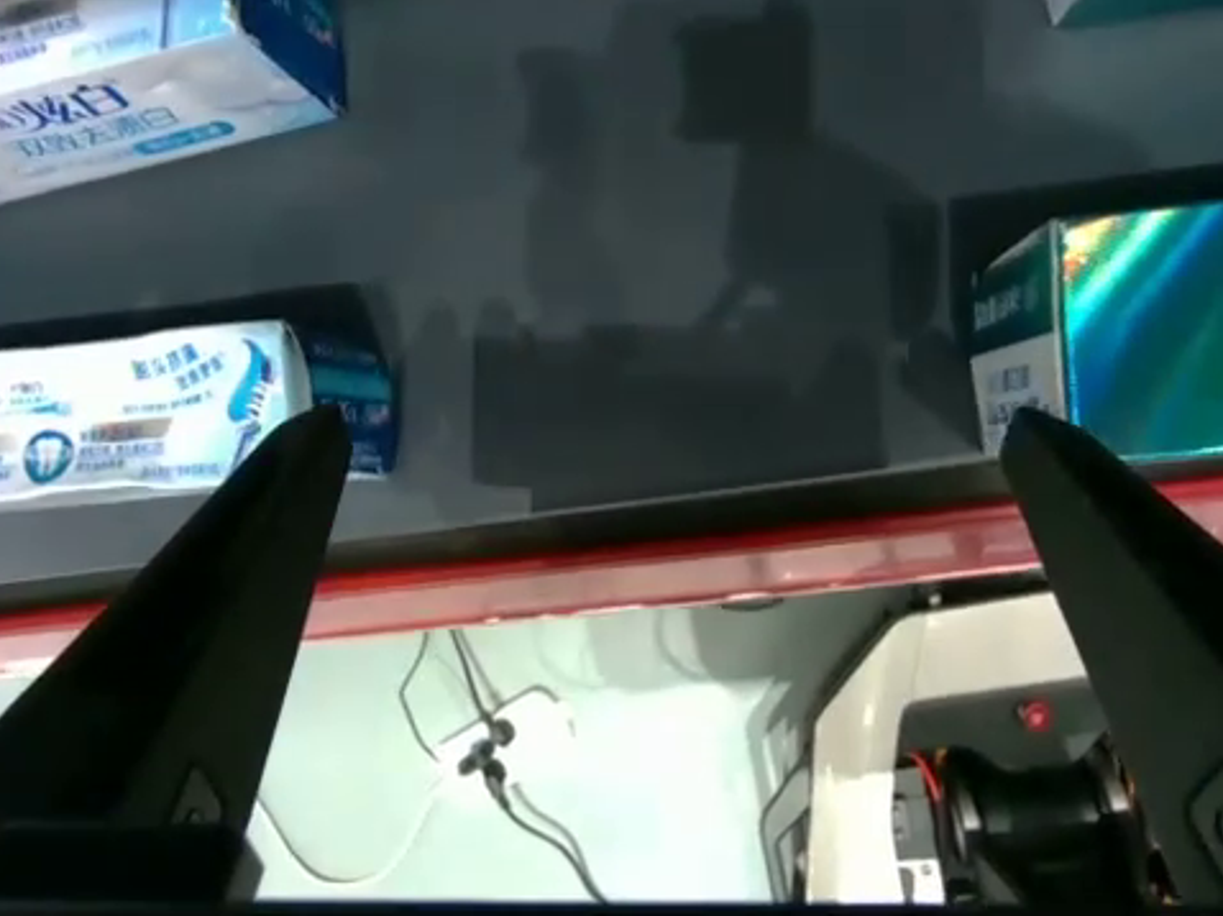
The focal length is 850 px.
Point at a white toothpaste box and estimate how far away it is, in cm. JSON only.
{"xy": [139, 413], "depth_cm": 17.6}
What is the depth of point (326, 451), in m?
0.13
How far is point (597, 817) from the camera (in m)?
1.13
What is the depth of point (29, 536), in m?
0.22
